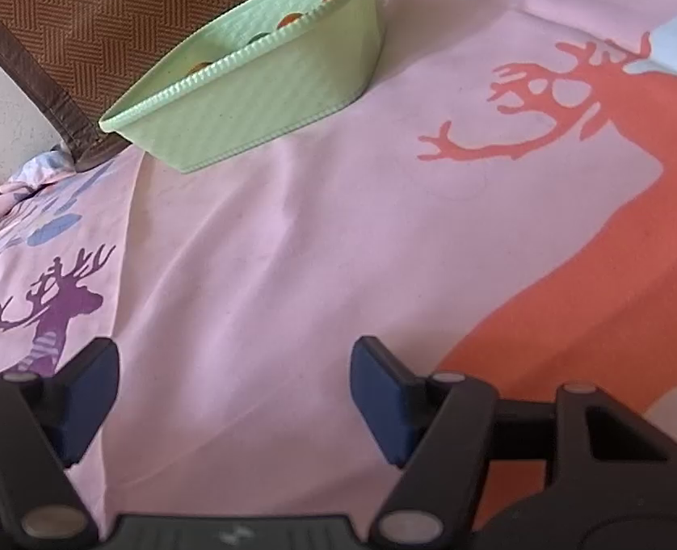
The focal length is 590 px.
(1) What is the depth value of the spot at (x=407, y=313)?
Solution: ~17.6 cm.
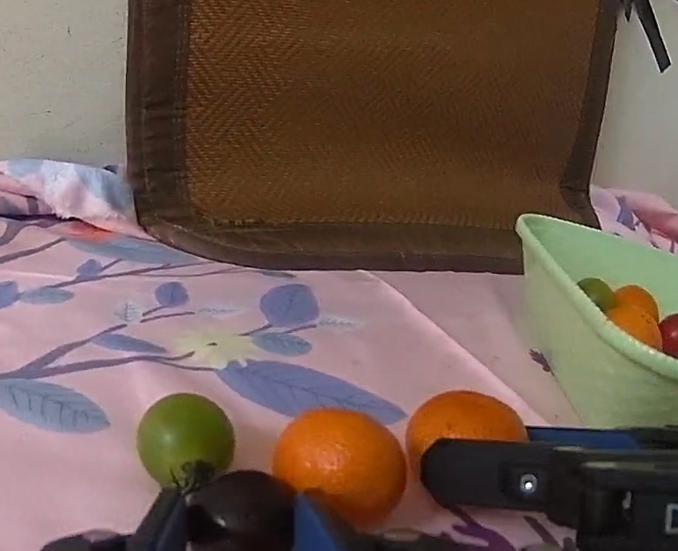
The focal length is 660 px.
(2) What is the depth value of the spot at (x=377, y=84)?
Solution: ~42.5 cm.
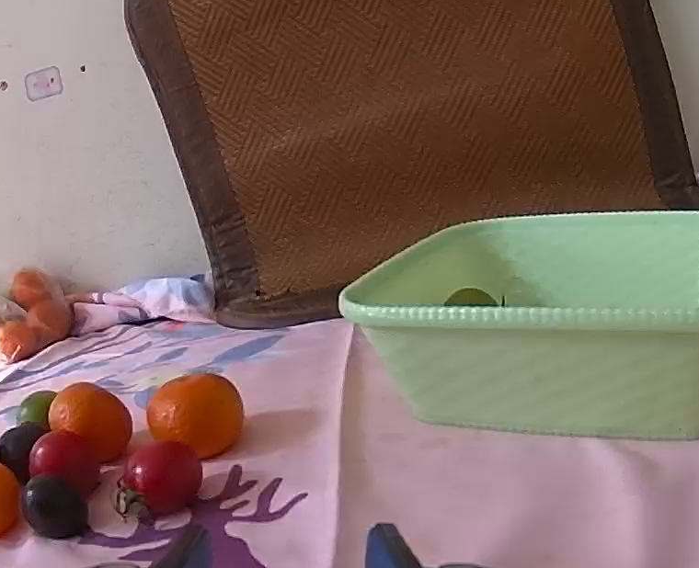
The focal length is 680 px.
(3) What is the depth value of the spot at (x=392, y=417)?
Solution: ~27.9 cm.
